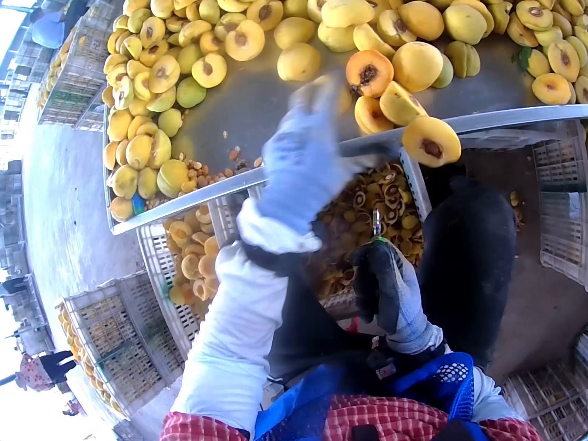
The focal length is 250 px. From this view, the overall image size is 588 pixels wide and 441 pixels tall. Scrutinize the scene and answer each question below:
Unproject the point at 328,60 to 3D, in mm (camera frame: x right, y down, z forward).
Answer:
(51, -264, 353)

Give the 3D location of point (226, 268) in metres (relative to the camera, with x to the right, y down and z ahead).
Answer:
(-0.071, 0.050, 0.254)

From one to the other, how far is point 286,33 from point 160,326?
3.727 ft

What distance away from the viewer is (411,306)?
24.4 cm

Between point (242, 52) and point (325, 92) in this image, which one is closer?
point (325, 92)

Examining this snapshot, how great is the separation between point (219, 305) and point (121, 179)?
37.0 centimetres

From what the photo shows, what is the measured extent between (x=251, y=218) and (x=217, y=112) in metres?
0.300

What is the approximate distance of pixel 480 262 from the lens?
234 millimetres

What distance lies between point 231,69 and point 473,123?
16.81 inches

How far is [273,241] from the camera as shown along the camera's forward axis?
22.4cm

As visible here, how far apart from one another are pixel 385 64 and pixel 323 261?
0.473m

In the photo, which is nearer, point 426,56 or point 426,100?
point 426,56

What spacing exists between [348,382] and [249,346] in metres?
0.159

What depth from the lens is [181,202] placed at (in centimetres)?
40.6

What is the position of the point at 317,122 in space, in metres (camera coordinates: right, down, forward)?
(0.022, -0.095, 0.230)

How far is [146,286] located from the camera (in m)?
0.946

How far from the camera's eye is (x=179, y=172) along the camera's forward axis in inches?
17.03

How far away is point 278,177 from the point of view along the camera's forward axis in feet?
0.798

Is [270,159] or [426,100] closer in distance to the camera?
[270,159]

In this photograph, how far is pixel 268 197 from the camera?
252 millimetres

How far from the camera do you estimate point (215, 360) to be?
23.8 cm

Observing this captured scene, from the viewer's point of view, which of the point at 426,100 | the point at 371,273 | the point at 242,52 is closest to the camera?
the point at 371,273

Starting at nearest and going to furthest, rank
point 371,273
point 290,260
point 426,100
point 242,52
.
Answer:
point 371,273 → point 426,100 → point 242,52 → point 290,260
